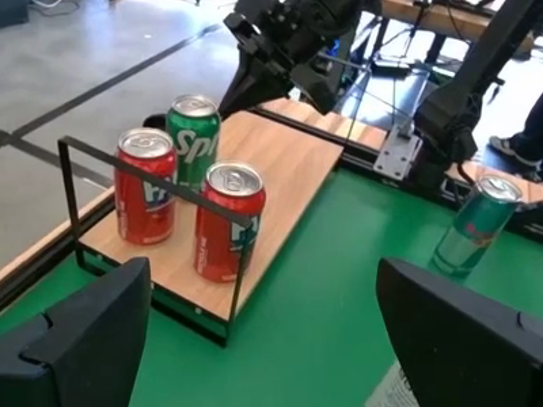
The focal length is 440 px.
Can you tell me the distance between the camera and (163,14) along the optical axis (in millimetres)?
3920

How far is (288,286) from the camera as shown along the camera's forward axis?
56.6 cm

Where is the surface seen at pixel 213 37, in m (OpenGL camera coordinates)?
(-0.492, 1.396, -3.643)

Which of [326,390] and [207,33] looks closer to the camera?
[326,390]

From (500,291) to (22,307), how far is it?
24.02 inches

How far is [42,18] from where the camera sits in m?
3.373

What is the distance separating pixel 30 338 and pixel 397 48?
3554mm

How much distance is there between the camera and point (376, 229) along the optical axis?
2.254 ft

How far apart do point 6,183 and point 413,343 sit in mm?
2071

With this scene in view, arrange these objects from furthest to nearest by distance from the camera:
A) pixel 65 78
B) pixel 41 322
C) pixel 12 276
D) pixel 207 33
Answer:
1. pixel 207 33
2. pixel 65 78
3. pixel 12 276
4. pixel 41 322

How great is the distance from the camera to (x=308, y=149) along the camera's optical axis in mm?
730

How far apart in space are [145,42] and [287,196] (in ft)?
10.286

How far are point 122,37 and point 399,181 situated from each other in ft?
10.481

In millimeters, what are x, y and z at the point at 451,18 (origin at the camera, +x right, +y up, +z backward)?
(714, 745, -1835)

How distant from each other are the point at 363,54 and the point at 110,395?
3062mm

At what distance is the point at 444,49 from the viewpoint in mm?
3331

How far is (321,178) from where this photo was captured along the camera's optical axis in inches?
26.64

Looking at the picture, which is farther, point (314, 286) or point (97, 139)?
point (97, 139)

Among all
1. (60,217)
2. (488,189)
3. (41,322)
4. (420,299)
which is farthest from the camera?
(60,217)

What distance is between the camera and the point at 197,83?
291.2 centimetres

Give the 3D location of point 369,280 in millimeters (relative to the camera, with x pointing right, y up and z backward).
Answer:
(128, -102, -602)

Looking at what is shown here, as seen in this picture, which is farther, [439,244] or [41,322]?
[439,244]

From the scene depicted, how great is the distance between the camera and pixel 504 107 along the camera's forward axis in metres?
3.384
